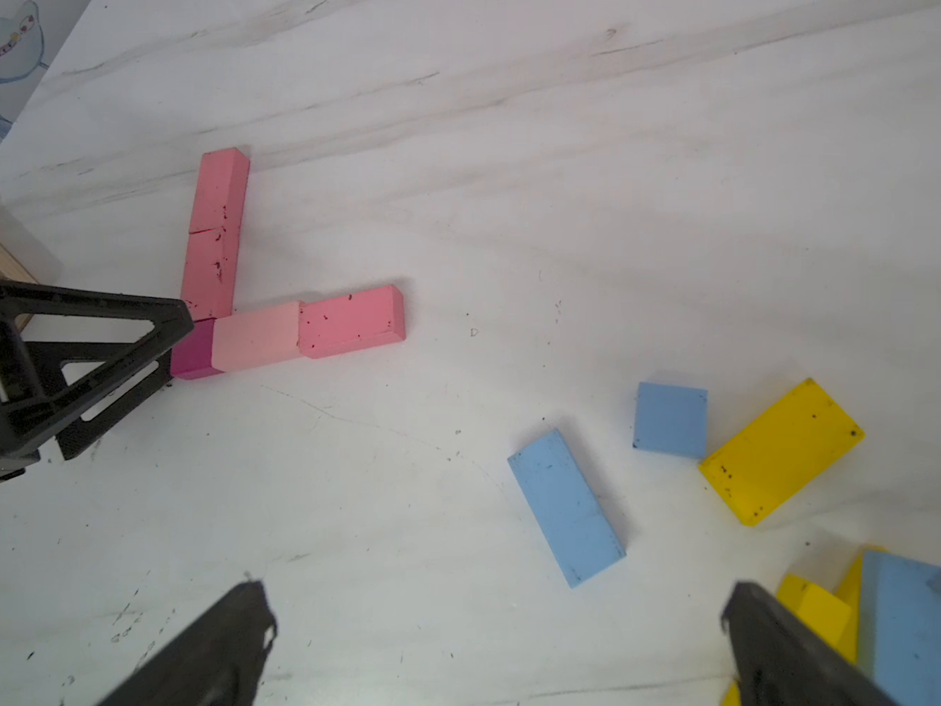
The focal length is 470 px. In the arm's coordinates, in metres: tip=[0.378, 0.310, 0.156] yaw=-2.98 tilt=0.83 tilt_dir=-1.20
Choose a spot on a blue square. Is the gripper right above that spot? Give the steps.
Blue square: pixel (670, 409)
Where the gripper would land: (559, 567)
Error right in the image ~ 0.054 m
Error up in the image ~ 0.065 m
Image right, in the arm's axes = (cos(yaw), sin(yaw)) = (cos(-2.98), sin(-2.98)) = (-0.987, -0.161)
Image up, in the arm's axes = (-sin(yaw), cos(yaw)) = (0.161, -0.987)
Move = error right * image right + error up * image up = 0.054 * (-0.987, -0.161) + 0.065 * (0.161, -0.987) = (-0.043, -0.073) m
Target = tip + move = (0.378, 0.310) + (-0.043, -0.073) = (0.335, 0.237) m
Length of the move = sqrt((-0.043)**2 + (-0.073)**2) = 0.085 m
Lined up (within 0.02 m)? 0.085 >= 0.02, so no
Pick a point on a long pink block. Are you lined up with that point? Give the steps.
Long pink block: pixel (360, 320)
Where the gripper would land: (559, 567)
Error right in the image ~ -0.107 m
Error up in the image ~ 0.120 m
Image right, in the arm's axes = (cos(yaw), sin(yaw)) = (cos(-2.98), sin(-2.98)) = (-0.987, -0.161)
Image up, in the arm's axes = (-sin(yaw), cos(yaw)) = (0.161, -0.987)
Move = error right * image right + error up * image up = -0.107 * (-0.987, -0.161) + 0.120 * (0.161, -0.987) = (0.125, -0.101) m
Target = tip + move = (0.378, 0.310) + (0.125, -0.101) = (0.503, 0.209) m
Length of the move = sqrt(0.125**2 + (-0.101)**2) = 0.161 m
Lined up (within 0.02 m)? 0.161 >= 0.02, so no
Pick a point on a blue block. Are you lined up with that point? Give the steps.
Blue block: pixel (561, 499)
Where the gripper would land: (559, 567)
Error right in the image ~ 0.003 m
Error up in the image ~ 0.028 m
Image right, in the arm's axes = (cos(yaw), sin(yaw)) = (cos(-2.98), sin(-2.98)) = (-0.987, -0.161)
Image up, in the arm's axes = (-sin(yaw), cos(yaw)) = (0.161, -0.987)
Move = error right * image right + error up * image up = 0.003 * (-0.987, -0.161) + 0.028 * (0.161, -0.987) = (0.002, -0.028) m
Target = tip + move = (0.378, 0.310) + (0.002, -0.028) = (0.380, 0.282) m
Length of the move = sqrt(0.002**2 + (-0.028)**2) = 0.028 m
Lined up (within 0.02 m)? 0.028 >= 0.02, so no
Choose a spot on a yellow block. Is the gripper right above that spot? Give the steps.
Yellow block: pixel (806, 432)
Where the gripper would land: (559, 567)
Error right in the image ~ 0.109 m
Error up in the image ~ 0.052 m
Image right, in the arm's axes = (cos(yaw), sin(yaw)) = (cos(-2.98), sin(-2.98)) = (-0.987, -0.161)
Image up, in the arm's axes = (-sin(yaw), cos(yaw)) = (0.161, -0.987)
Move = error right * image right + error up * image up = 0.109 * (-0.987, -0.161) + 0.052 * (0.161, -0.987) = (-0.099, -0.069) m
Target = tip + move = (0.378, 0.310) + (-0.099, -0.069) = (0.279, 0.241) m
Length of the move = sqrt((-0.099)**2 + (-0.069)**2) = 0.121 m
Lined up (within 0.02 m)? 0.121 >= 0.02, so no
